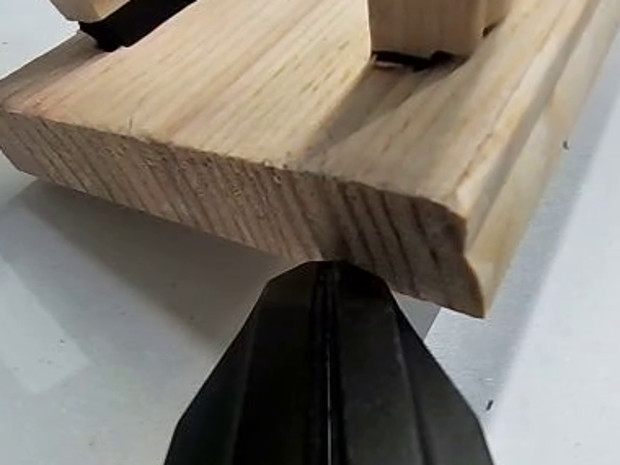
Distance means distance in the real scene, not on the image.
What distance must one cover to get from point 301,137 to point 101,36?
83 mm

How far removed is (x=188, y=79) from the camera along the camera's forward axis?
11.0 centimetres

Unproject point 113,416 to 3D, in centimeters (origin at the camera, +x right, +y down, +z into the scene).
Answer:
(-4.7, 4.4, 11.8)

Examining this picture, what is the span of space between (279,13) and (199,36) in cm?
2.1

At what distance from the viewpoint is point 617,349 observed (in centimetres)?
13.6

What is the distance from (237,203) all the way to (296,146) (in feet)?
0.06

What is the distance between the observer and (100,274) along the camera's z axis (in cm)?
14.0

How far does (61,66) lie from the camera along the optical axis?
0.437 feet

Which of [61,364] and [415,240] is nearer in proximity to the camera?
[415,240]

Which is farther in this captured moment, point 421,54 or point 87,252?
point 87,252

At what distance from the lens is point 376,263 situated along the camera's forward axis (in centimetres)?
8.5

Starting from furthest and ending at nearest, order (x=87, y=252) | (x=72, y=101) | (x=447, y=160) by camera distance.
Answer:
1. (x=87, y=252)
2. (x=72, y=101)
3. (x=447, y=160)

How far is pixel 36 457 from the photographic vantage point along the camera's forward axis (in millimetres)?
112

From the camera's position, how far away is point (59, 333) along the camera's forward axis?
0.421 feet

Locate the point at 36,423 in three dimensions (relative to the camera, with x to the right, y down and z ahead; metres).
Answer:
(-0.064, 0.045, 0.116)

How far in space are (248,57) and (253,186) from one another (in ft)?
0.12

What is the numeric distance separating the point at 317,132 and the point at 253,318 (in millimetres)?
34

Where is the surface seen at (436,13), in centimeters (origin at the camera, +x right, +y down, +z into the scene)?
(2.1, -3.7, 8.5)

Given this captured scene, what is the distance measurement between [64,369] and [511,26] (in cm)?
12.6

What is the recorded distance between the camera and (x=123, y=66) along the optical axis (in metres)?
0.12

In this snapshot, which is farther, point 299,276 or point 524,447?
point 524,447

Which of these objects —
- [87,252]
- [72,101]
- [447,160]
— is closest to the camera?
[447,160]

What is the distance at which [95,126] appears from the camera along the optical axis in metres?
0.11
